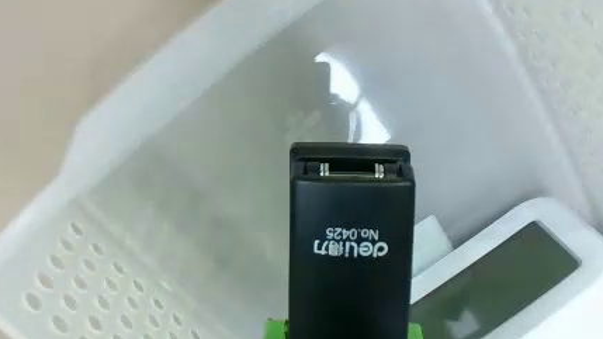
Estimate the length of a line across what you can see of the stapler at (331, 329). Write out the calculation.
Physical size ≈ 2.6 cm
Opposite edges: (288, 328), (406, 331)
Apparent size = √((406 − 288)² + (331 − 328)²) = 118 px
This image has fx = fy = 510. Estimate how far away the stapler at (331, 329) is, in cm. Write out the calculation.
Distance = focal length × physical size / apparent size = 510 × 2.6 / 118 = 11.2 cm
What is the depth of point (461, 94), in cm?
20.7
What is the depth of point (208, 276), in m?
0.228
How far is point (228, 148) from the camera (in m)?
0.205
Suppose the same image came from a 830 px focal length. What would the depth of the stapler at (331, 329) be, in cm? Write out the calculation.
Distance = focal length × physical size / apparent size = 830 × 2.6 / 118 = 18.3 cm
